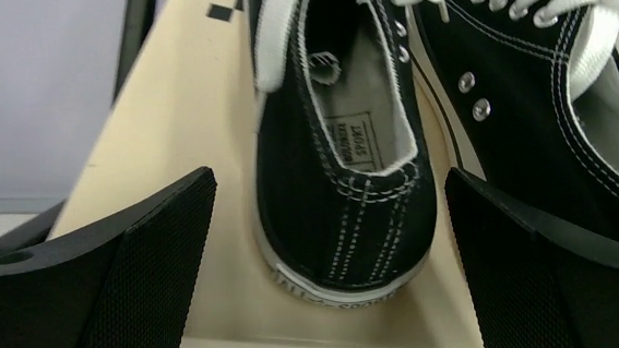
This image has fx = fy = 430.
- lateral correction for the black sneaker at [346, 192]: 5 mm right.
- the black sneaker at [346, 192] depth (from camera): 92 mm.
